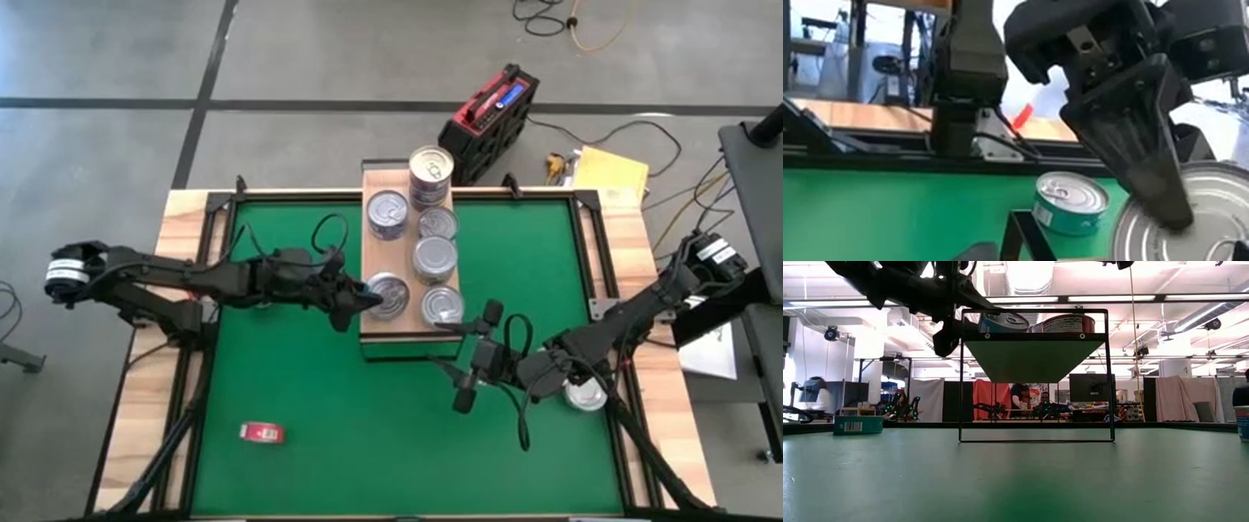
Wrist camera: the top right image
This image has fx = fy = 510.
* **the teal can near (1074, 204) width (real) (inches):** 3.1
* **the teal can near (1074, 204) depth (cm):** 56.1
